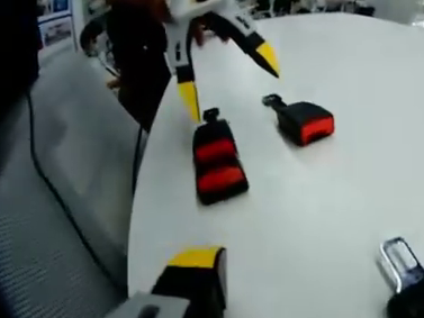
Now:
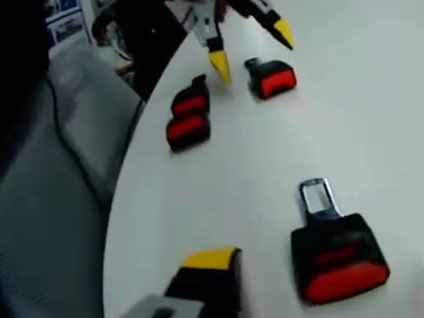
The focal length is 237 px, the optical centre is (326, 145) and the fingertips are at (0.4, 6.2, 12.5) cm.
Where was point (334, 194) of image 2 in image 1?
[414, 253]
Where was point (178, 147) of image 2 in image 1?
[209, 200]
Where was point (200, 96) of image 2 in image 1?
[226, 138]
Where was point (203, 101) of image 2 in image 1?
[230, 145]
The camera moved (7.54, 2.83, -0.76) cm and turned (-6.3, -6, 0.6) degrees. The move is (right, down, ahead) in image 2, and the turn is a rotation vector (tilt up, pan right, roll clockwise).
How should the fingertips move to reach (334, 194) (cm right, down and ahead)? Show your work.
Match in image 1: (414, 253)
Lens distortion: too large to triangulate
Estimated depth ≈ 18.0 cm
Right of the camera = (x - centre x) × depth / focal length = (334 - 326) × 18.0 / 237 = 0.6 cm
Down from the camera = (y - centre y) × depth / focal length = (194 - 145) × 18.0 / 237 = 3.7 cm
Offset = (right, down, depth) - fingertips = (0.6, 3.7, 18.0) - (0.4, 6.2, 12.5) = (0.2, -2.5, 5.5) cm
Between the fingers? no
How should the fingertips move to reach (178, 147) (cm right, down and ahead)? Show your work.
Match in image 1: (209, 200)
Lens distortion: too large to triangulate
Estimated depth ≈ 22.8 cm
Right of the camera ≈ -16.5 cm
Down from the camera ≈ 0.2 cm
Offset = (right, down, depth) - fingertips = (-16.5, 0.2, 22.8) - (0.4, 6.2, 12.5) = (-16.9, -6.0, 10.3) cm
Between the fingers? no
